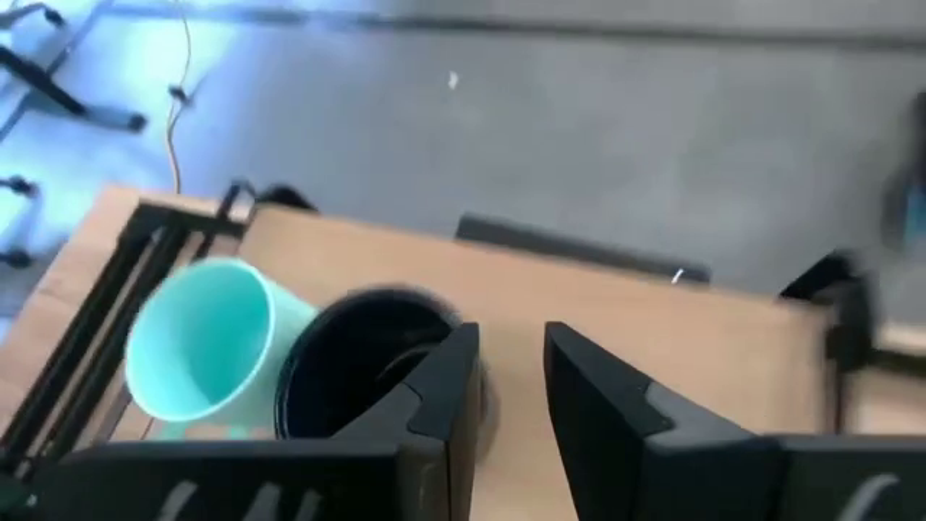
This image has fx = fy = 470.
the small teal mug at (x=220, y=324) L/R: Left
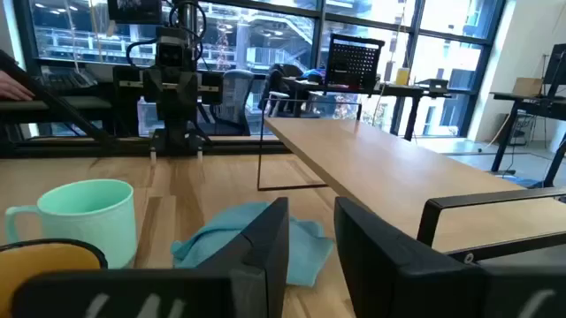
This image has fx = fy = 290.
the small teal mug at (x=104, y=220) L/R: Left
